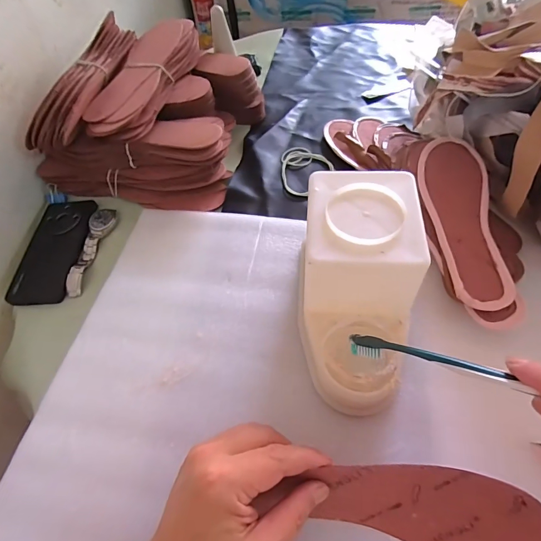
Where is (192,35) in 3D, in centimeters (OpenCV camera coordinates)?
(-11.8, -35.6, 55.5)

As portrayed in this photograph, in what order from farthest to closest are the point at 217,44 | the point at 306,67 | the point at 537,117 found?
1. the point at 306,67
2. the point at 217,44
3. the point at 537,117

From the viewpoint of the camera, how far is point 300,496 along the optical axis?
0.259 m

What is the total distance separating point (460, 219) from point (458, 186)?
0.153 ft

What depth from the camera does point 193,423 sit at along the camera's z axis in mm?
330

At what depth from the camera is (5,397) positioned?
49.7 cm

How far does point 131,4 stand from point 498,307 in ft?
2.790

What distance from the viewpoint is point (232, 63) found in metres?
0.541

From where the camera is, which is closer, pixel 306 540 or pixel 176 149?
pixel 306 540

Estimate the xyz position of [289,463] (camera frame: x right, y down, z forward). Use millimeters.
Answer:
(13, 133, 252)

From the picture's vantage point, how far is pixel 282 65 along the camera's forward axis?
2.266 feet

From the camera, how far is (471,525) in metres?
0.259

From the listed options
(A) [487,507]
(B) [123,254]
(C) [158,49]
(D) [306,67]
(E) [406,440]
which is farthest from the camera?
(D) [306,67]

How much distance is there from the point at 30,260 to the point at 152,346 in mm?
235

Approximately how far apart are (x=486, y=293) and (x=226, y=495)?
0.951ft

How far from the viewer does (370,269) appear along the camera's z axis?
0.990 feet

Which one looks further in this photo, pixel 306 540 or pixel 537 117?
pixel 537 117

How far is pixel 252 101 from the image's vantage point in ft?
1.867

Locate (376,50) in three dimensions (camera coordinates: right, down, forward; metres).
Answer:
(0.204, -0.423, 0.704)

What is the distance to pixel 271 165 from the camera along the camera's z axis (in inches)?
20.99

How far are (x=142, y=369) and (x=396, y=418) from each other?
0.242m

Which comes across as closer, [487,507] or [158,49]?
[487,507]

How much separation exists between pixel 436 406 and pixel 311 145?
1.304 feet
